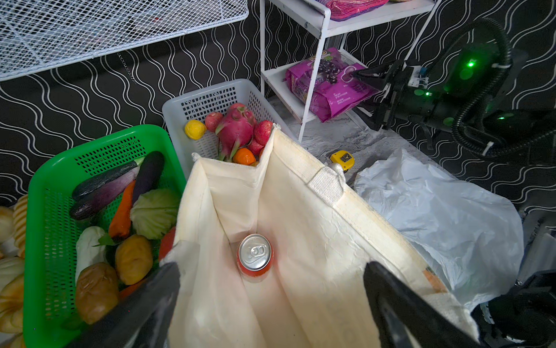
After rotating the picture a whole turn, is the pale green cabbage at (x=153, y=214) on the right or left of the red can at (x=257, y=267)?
left
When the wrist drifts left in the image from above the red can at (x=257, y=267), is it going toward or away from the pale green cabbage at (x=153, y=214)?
toward
